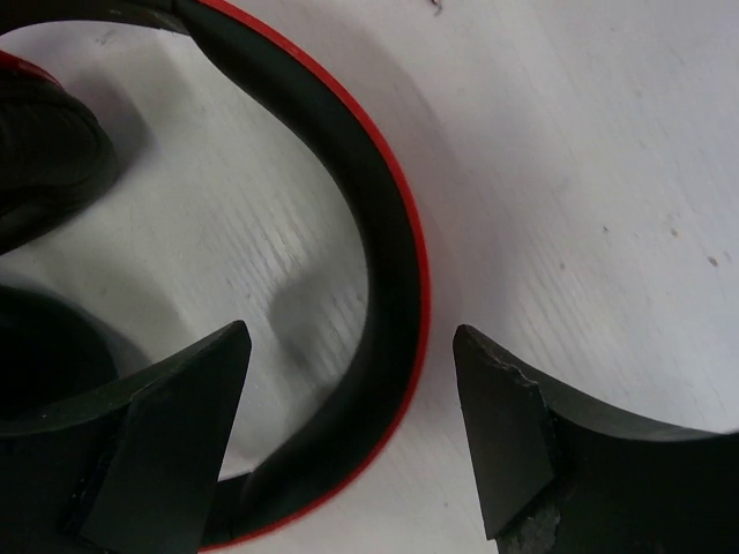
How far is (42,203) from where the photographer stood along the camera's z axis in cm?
14.1

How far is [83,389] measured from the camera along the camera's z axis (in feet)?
0.541

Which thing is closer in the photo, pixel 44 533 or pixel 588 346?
pixel 44 533

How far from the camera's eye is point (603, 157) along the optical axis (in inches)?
5.31

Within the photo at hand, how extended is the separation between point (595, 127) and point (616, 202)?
0.077ft

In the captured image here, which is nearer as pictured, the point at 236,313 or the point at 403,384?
the point at 403,384

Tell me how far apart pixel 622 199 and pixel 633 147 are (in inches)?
0.60

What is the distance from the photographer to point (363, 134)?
114mm

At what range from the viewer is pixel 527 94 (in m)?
0.134

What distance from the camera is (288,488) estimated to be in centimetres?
14.1

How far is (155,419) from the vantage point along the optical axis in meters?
0.088

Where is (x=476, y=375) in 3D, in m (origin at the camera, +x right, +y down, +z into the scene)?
(0.029, 0.025, 0.125)

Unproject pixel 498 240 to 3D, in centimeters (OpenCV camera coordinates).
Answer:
(4.1, -1.4, 14.5)

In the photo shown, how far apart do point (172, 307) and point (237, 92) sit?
3.16 inches

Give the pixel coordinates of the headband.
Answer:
(390, 260)

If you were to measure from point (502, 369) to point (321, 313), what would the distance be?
0.245 ft

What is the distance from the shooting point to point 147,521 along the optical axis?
85 millimetres

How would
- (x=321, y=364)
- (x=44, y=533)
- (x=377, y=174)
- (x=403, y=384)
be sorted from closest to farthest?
1. (x=44, y=533)
2. (x=377, y=174)
3. (x=403, y=384)
4. (x=321, y=364)
